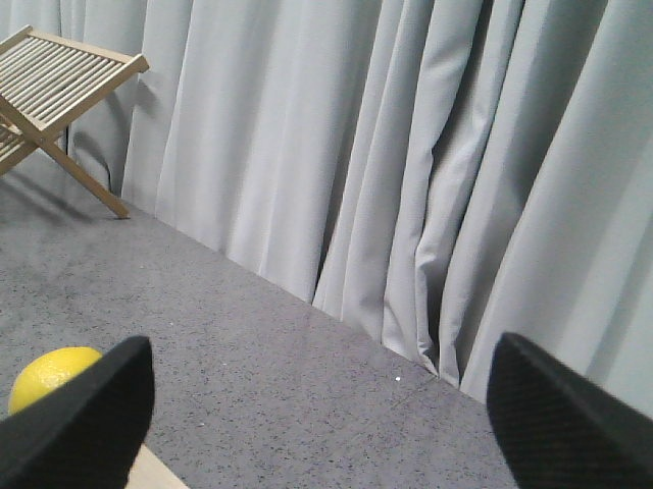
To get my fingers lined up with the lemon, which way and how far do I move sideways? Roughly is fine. Left: 186 mm
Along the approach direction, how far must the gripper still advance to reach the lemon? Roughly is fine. 193 mm
